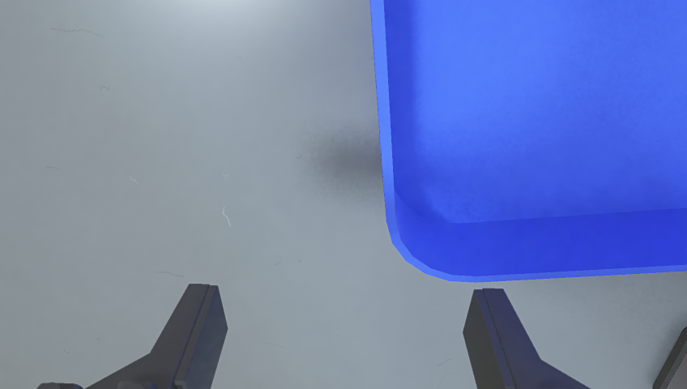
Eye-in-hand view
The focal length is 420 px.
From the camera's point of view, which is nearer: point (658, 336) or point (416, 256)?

point (416, 256)

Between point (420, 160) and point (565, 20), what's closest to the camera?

point (565, 20)

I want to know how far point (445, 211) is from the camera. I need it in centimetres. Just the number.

19.6

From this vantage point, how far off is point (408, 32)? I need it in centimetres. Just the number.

15.3

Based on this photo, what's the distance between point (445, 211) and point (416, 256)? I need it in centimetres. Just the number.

3.8

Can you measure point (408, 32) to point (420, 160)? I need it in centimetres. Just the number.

5.4

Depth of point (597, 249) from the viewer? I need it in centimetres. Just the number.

17.5

